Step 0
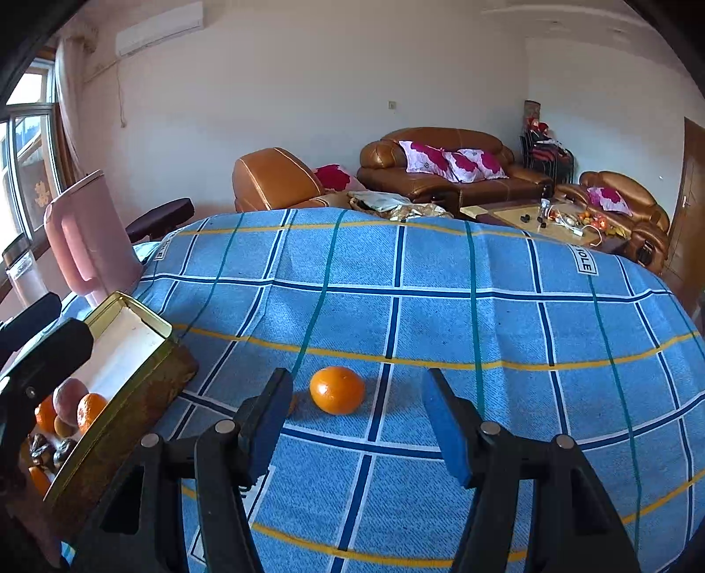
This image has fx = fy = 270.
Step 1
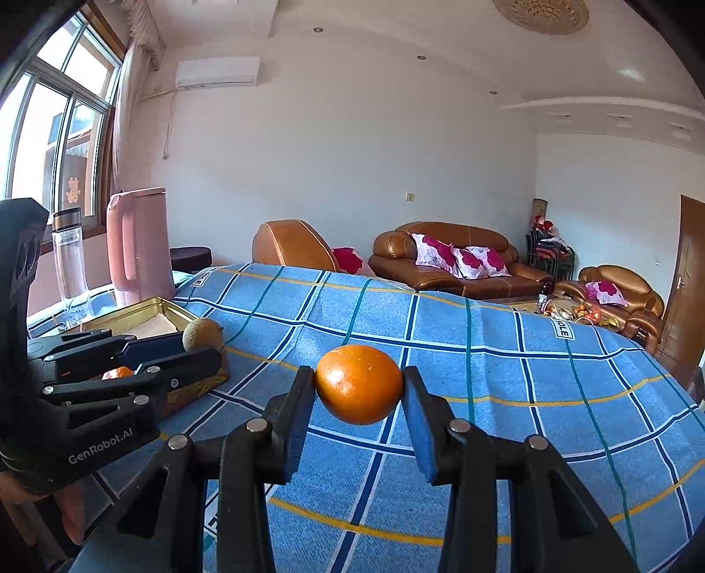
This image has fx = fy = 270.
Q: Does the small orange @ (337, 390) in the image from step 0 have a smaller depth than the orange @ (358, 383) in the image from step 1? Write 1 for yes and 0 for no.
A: 0
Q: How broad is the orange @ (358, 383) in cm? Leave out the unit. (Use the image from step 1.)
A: 3.5
